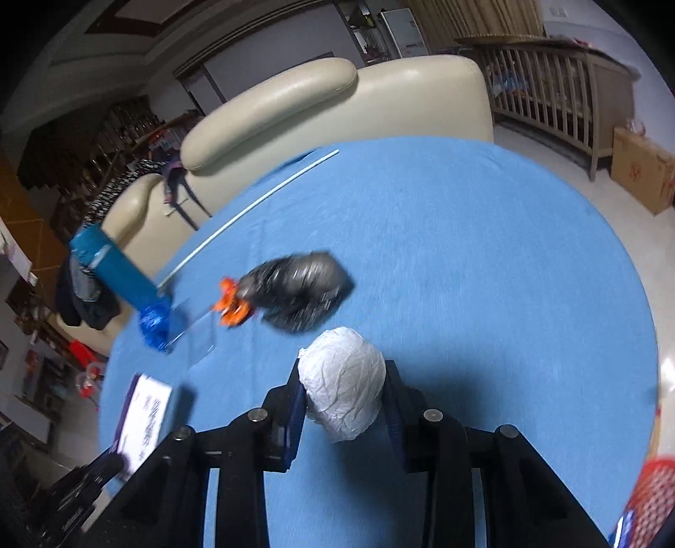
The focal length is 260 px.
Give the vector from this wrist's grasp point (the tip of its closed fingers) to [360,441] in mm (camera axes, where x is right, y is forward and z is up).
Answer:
(12, 26, -60)

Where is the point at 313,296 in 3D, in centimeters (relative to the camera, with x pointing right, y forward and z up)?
(-2.4, 23.0, 0.0)

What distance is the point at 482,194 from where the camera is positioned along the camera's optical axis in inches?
10.26

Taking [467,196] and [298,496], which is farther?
[467,196]

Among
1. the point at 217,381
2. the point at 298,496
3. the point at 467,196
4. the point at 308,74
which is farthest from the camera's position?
the point at 308,74

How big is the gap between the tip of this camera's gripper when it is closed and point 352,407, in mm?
38

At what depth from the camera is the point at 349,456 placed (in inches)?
5.95

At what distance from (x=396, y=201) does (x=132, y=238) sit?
34.16 inches

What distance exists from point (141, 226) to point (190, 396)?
0.723m

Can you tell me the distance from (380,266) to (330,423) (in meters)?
0.181

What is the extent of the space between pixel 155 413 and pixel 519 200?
43.9 centimetres

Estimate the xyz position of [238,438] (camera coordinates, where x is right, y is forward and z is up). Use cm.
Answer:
(-3.0, 6.3, -4.1)

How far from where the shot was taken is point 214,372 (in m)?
0.249

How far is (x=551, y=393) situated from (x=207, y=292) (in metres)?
0.425

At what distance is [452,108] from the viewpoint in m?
0.490

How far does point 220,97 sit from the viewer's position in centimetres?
283.8

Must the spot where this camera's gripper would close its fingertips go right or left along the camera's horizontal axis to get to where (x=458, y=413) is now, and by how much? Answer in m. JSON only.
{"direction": "right", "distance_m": 0.074}

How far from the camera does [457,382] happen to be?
155 mm

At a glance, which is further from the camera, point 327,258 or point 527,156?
point 527,156

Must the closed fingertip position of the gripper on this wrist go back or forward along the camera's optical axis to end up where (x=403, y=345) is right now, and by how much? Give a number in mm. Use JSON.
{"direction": "forward", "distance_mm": 60}

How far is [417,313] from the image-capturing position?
201 millimetres

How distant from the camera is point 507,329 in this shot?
16.0cm

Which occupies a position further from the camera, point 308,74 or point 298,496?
point 308,74

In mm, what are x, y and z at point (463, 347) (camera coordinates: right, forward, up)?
(87, 168, -36)

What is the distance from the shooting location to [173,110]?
2700 mm

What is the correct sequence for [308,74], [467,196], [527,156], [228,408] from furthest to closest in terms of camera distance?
[527,156], [308,74], [467,196], [228,408]

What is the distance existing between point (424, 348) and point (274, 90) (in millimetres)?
621
